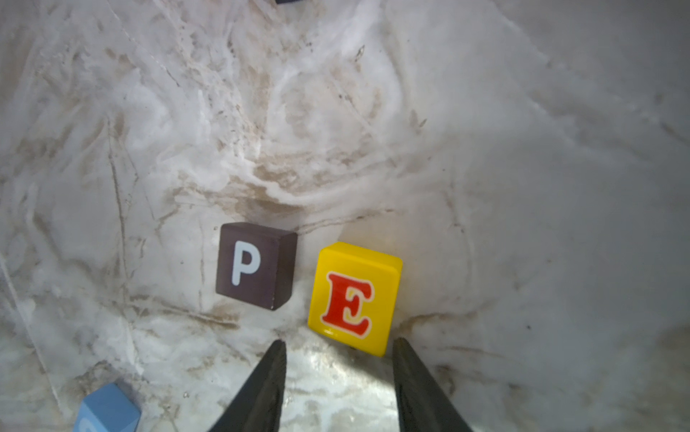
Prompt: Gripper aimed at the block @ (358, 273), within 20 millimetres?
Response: No

